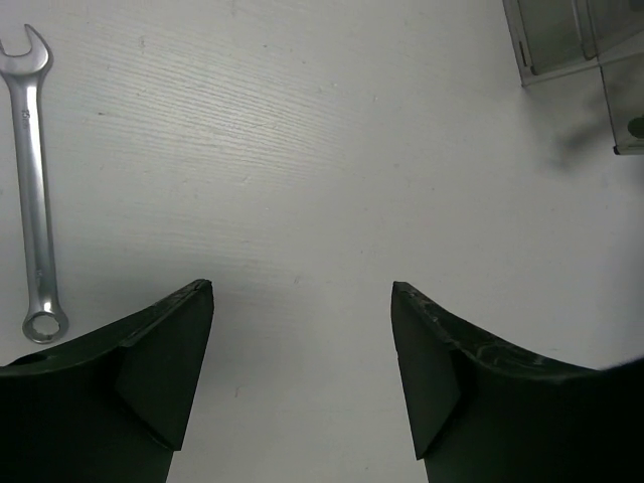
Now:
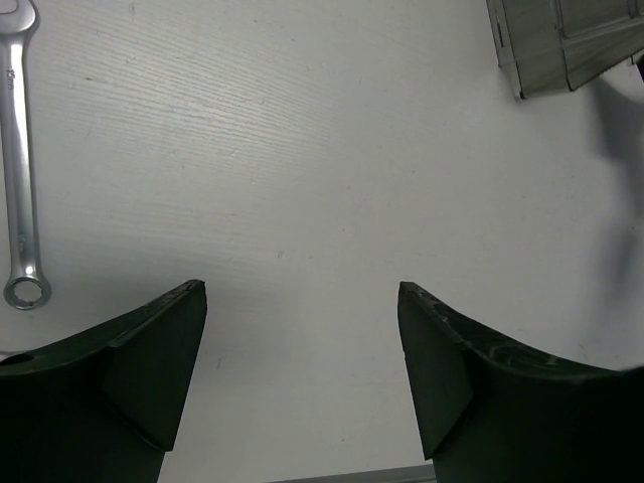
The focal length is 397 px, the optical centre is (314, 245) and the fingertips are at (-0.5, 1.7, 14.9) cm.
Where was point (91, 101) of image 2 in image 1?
[103, 135]
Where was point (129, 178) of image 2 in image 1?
[142, 210]
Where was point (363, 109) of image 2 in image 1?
[379, 128]
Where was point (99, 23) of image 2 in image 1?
[110, 59]
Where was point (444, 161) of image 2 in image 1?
[465, 179]
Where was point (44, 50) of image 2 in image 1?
[58, 89]
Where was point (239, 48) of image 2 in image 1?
[250, 74]
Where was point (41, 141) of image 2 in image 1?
[56, 177]
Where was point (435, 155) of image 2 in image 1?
[455, 173]
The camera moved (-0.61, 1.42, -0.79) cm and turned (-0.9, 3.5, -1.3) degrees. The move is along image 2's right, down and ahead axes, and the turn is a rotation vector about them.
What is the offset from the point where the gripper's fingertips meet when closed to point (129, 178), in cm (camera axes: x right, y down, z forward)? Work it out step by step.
In image 1: (142, 210)
Lens distortion: small
Corrected for the turn = (142, 210) rotated by (0.9, -3.5, 1.3) degrees = (113, 198)
Parallax in y = 198 − 178 = 20 px
Pixels from centre = 198 − 245 = -47 px
Depth = (focal length × move down − pixels from centre × move ahead) ÷ parallax = (397 × 1.42 − (-47) × (-0.79)) ÷ 20 = (563.74 − 37.13) ÷ 20 = 526.61 ÷ 20 = 26.3 cm
Right of the camera = (x − centre x) × depth ÷ focal length = (129 − 314) × 26.3 ÷ 397 = -12.3 cm
Down from the camera = (y − centre y) × depth ÷ focal length = (178 − 245) × 26.3 ÷ 397 = -4.4 cm
From the fingertips = (right, down, depth) − fingertips = (-12.3, -4.4, 26.3) − (-0.5, 1.7, 14.9) = (-11.8, -6.1, 11.4) cm
Between the fingers? no
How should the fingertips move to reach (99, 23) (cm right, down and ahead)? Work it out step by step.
In image 1: (110, 59)
Lens distortion: small
Corrected for the turn = (110, 59) rotated by (0.9, -3.5, 1.3) degrees = (81, 40)
Parallax in x = 81 − 99 = -18 px
Pixels from centre = 81 − 314 = -233 px
Depth = (focal length × move right − pixels from centre × move ahead) ÷ parallax = (397 × (-0.61) − (-233) × (-0.79)) ÷ (-18) = (-242.17 − 184.07) ÷ (-18) = -426.24 ÷ (-18) = 23.7 cm
Right of the camera ≈ -13.1 cm
Down from the camera ≈ -13.5 cm
From the fingertips = (right, down, depth) − fingertips = (-13.1, -13.5, 23.7) − (-0.5, 1.7, 14.9) = (-12.6, -15.2, 8.8) cm
Between the fingers? no
